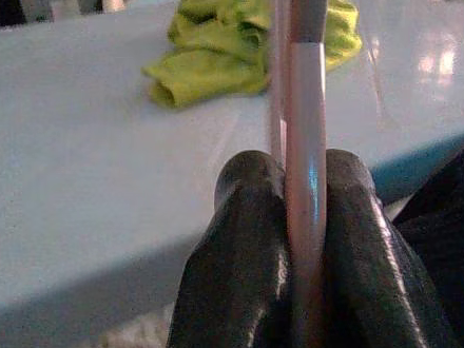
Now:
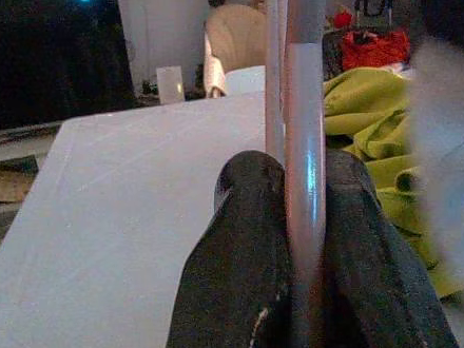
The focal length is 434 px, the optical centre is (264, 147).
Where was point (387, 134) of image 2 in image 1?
[240, 6]
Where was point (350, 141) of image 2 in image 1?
[214, 16]
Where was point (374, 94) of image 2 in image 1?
out of view
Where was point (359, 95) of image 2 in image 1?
out of view
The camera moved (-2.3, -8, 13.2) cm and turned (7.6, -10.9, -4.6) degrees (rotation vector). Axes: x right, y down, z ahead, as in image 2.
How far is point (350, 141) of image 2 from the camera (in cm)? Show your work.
Same point in image 1: (214, 16)
Lens distortion: small
With the camera's turn undone = (214, 16) rotated by (-7.6, 10.9, 4.6) degrees = (305, 77)
Parallax in y = 77 - 141 = -64 px
Pixels from centre = 77 - 147 = -70 px
Depth = (focal length * move down - pixels from centre * move ahead) / parallax = (434 * (-8) - (-70) * 13.2) / (-64) = (-3472 - (-924)) / (-64) = -2548 / (-64) = 39.8 cm
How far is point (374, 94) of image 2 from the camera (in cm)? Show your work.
Same point in image 1: out of view, so can't triangulate
Depth: about 39.9 cm
